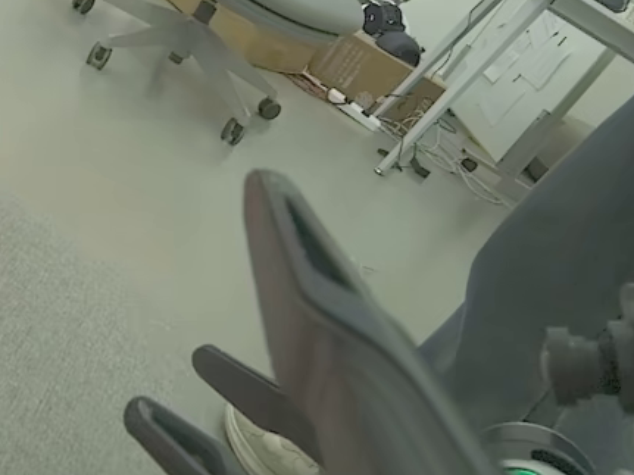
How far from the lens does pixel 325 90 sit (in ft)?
10.209

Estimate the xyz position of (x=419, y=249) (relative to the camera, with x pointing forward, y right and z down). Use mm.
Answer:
(2187, 267, 30)

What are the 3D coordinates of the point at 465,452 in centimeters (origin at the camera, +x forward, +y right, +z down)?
(7.5, 1.3, 1.9)

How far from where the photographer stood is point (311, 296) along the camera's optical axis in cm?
8.8

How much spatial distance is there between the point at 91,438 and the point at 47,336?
0.051 m

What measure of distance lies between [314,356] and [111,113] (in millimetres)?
1600

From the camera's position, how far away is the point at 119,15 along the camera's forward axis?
2.182 metres

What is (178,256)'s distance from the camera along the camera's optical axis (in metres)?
1.312

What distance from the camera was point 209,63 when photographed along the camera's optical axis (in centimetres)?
195.5

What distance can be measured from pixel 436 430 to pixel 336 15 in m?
1.809

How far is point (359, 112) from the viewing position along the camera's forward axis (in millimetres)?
3162

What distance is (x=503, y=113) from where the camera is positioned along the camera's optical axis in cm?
365.3

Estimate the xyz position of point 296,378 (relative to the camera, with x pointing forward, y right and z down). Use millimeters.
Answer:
(92, -3, 17)

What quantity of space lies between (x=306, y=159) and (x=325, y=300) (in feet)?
7.035

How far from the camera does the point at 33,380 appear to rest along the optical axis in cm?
28.8

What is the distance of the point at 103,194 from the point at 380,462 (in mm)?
1294

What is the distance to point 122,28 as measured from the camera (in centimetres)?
210.0

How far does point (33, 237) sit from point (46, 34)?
1.549 metres
